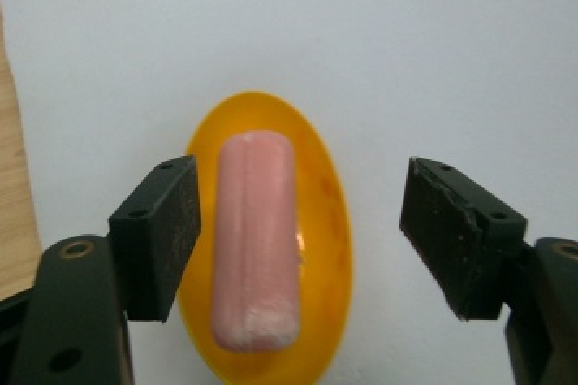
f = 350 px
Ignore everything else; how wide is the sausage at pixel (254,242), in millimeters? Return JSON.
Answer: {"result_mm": 29}
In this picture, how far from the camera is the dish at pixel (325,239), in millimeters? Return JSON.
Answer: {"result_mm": 158}
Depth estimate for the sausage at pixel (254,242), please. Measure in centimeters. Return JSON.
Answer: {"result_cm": 12.4}
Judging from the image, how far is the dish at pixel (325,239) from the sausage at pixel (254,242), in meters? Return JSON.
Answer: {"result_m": 0.045}
